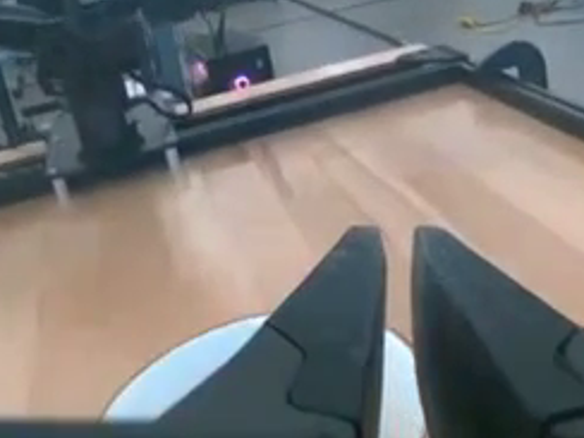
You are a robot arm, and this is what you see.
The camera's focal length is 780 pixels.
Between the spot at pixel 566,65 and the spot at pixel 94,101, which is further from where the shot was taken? The spot at pixel 566,65
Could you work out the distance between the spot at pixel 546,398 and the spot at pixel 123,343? 43.8 cm
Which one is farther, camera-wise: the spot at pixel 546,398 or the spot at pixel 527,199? The spot at pixel 527,199
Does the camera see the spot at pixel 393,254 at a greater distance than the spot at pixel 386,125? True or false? False
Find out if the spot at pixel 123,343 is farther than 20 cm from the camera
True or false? True
